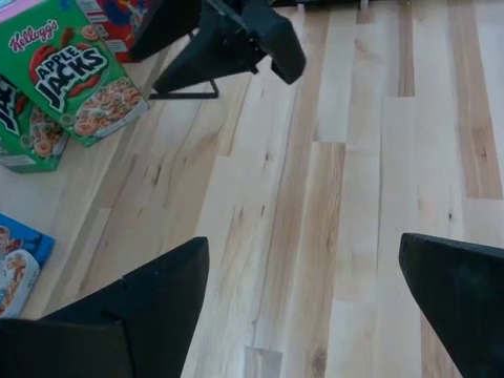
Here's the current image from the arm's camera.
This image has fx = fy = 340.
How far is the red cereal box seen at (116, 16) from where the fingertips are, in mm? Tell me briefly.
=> I'd put it at 334 millimeters.
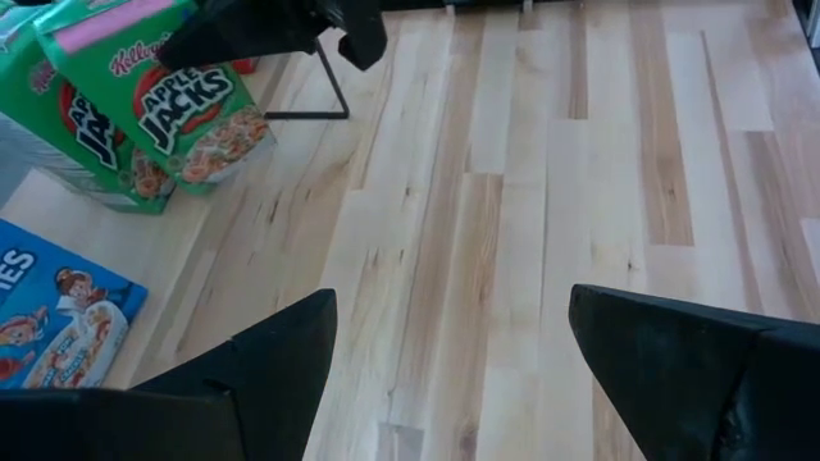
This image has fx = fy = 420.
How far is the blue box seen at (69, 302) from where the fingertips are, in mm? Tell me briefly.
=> I'd put it at 232 millimeters.
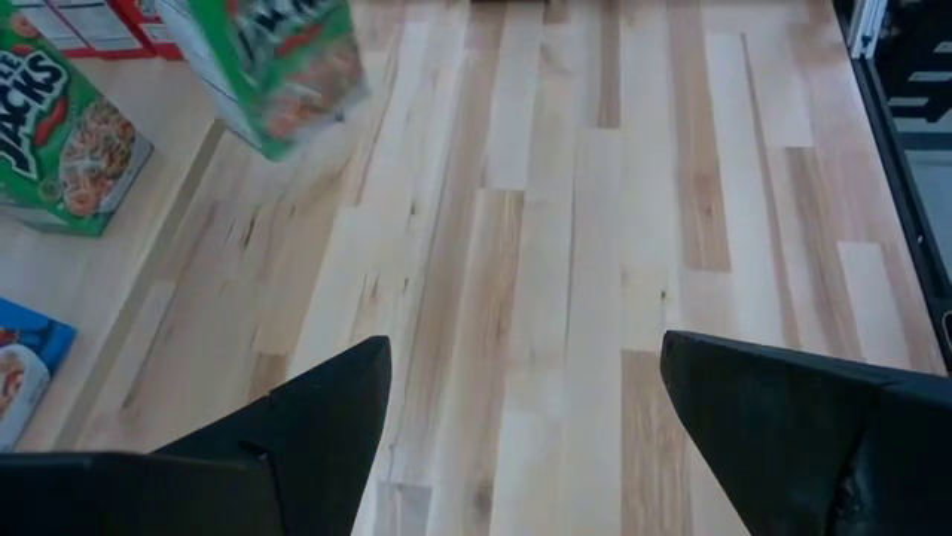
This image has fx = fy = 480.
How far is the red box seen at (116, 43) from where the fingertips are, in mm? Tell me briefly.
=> I'd put it at 390 millimeters.
